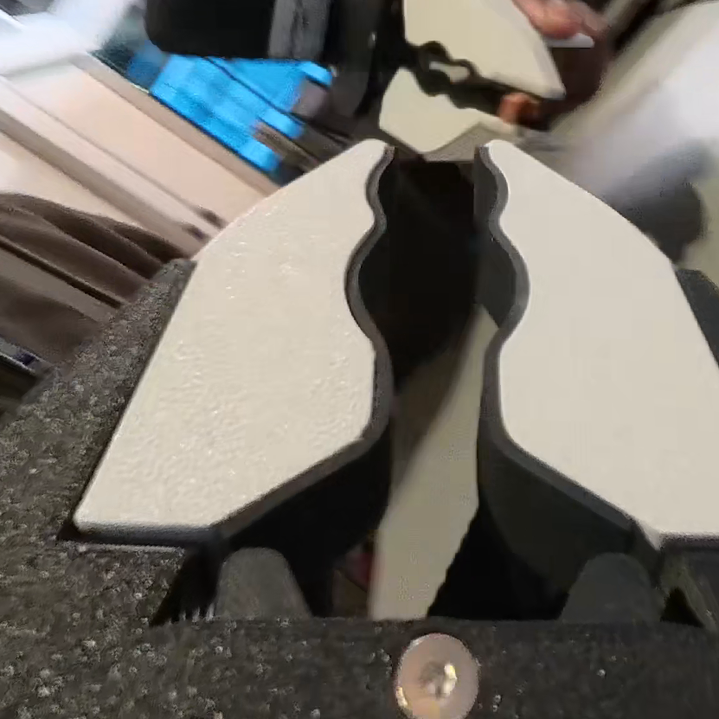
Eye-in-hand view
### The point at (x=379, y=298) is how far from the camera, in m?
0.389 m

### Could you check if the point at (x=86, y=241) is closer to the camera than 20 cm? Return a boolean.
False

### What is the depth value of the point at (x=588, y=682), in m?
0.056 m

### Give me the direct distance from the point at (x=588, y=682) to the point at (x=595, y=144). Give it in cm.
35.6 cm

